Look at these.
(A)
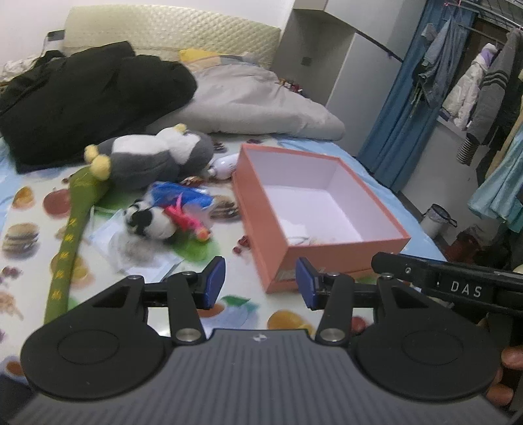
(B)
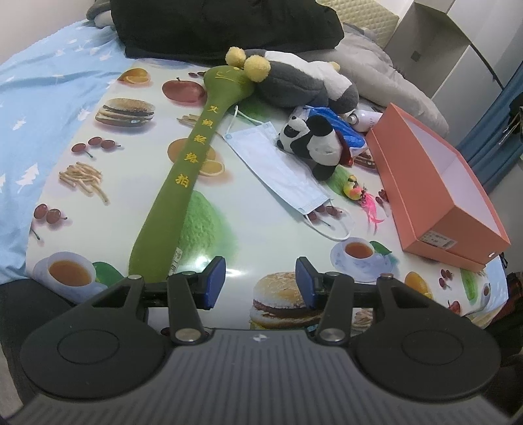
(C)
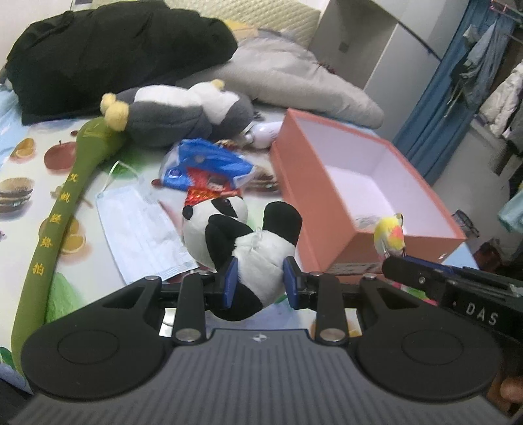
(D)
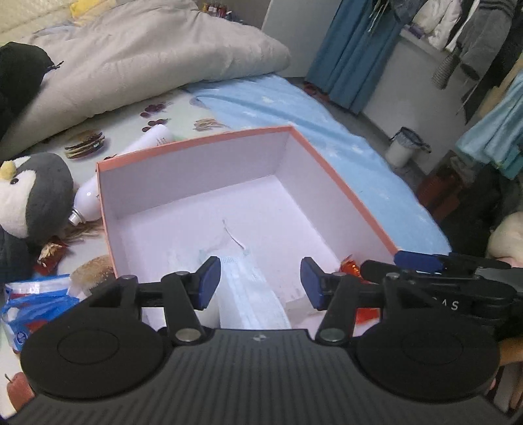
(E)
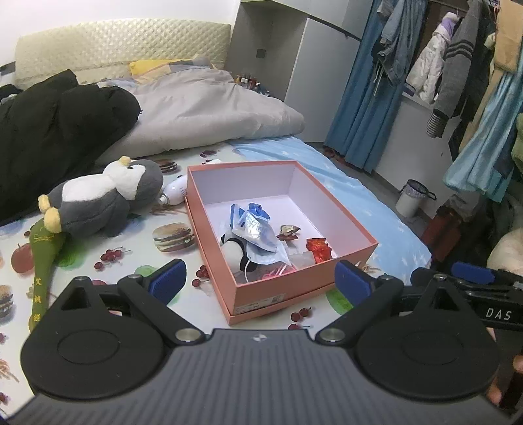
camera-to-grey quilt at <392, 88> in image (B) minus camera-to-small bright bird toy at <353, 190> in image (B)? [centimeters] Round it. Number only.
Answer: 35
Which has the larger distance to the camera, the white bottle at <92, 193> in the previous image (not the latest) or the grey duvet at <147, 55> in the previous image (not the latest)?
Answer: grey duvet
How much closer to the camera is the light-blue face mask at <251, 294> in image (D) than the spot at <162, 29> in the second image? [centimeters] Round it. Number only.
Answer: 11
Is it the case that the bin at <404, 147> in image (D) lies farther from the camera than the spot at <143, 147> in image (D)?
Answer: Yes.
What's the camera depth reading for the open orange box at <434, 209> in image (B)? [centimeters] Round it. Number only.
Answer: 31
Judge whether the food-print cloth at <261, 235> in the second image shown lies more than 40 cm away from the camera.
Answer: No.
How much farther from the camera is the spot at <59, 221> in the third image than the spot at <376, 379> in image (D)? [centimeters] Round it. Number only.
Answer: 19
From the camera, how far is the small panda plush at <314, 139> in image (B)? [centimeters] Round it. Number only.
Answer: 35
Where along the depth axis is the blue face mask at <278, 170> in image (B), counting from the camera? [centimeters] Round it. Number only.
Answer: 36
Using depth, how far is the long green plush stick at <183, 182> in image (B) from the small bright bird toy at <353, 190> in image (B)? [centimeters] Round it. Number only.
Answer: 26
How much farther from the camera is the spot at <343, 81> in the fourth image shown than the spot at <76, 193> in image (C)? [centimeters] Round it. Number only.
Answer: 160
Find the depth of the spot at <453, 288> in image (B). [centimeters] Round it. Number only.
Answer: 35
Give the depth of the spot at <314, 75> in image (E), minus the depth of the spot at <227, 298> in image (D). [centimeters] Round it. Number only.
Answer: 163
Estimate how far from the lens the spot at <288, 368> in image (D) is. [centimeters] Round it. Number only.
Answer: 5
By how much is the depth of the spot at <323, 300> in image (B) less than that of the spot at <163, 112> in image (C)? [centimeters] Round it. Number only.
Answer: 26
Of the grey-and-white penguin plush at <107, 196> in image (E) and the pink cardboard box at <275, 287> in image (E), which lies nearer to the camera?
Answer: pink cardboard box
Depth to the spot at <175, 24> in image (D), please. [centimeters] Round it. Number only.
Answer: 71
